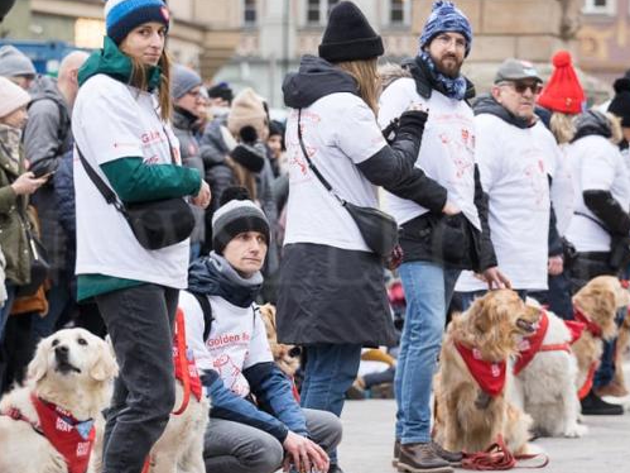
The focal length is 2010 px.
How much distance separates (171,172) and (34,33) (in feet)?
97.6

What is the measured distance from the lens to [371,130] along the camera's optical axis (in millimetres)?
9067

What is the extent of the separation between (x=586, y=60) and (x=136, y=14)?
5125cm

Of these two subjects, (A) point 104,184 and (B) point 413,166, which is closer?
(A) point 104,184

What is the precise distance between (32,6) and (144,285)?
29.7 metres

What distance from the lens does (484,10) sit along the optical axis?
798 inches

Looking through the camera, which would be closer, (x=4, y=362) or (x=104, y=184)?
(x=104, y=184)

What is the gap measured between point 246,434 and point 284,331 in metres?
0.97

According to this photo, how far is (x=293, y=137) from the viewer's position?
30.4 ft

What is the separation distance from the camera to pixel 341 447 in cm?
1171

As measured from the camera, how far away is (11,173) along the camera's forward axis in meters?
10.9

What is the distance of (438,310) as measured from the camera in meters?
10.1

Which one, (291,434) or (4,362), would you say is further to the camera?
(4,362)

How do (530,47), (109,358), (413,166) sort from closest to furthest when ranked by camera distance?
(109,358) → (413,166) → (530,47)

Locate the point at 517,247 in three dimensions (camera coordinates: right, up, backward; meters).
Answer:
(1.15, -0.06, -11.50)

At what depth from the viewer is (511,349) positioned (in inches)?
426

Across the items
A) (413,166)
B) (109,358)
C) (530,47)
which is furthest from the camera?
(530,47)

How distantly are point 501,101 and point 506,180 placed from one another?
1.64 ft

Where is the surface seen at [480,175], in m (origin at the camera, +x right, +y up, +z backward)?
(0.93, 0.35, -11.36)

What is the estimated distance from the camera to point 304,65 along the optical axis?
9241mm

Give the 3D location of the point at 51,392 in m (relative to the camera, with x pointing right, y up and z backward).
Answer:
(-0.94, -0.55, -7.13)

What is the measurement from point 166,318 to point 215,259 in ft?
3.83

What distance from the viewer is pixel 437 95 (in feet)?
33.4
